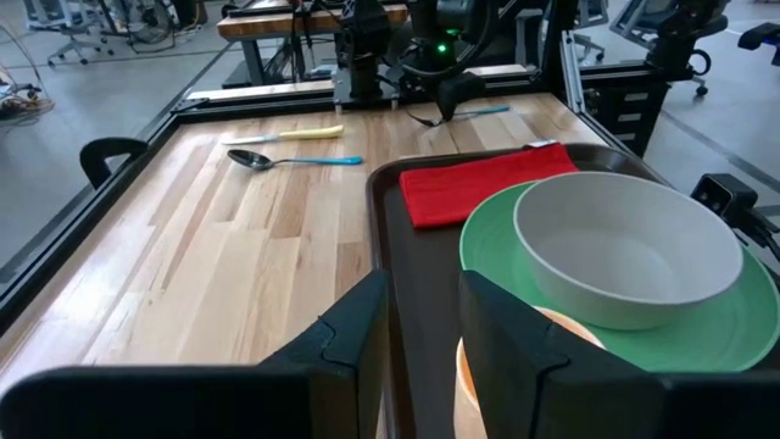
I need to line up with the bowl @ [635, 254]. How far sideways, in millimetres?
228 mm to the right.
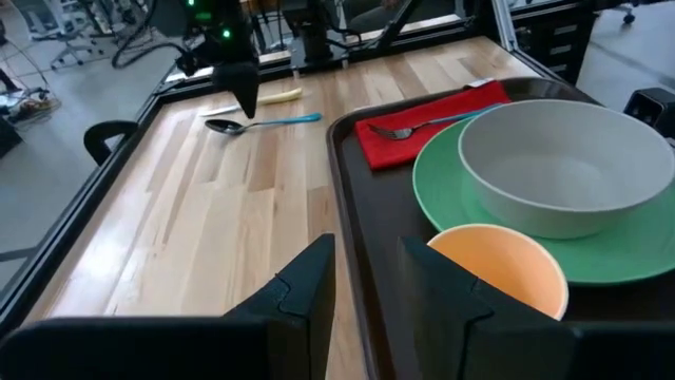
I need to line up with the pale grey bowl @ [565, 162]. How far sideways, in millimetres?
239 mm to the right.
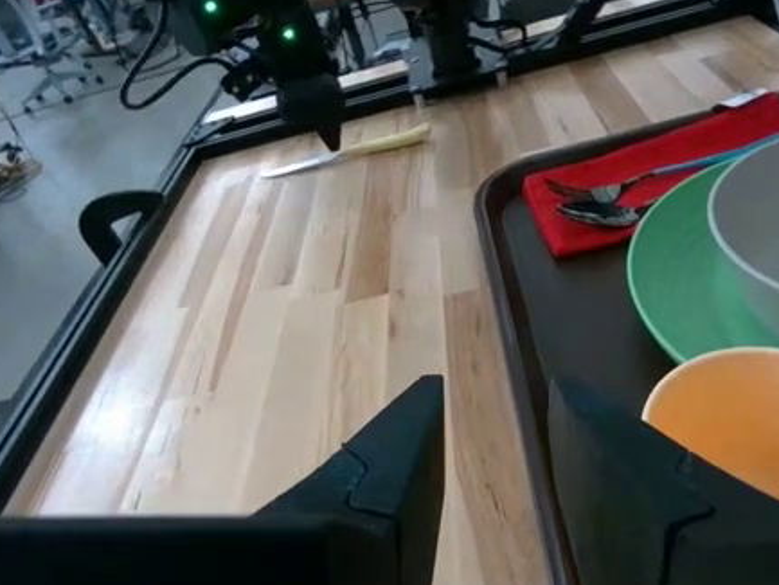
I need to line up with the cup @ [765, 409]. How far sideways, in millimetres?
120 mm to the right.
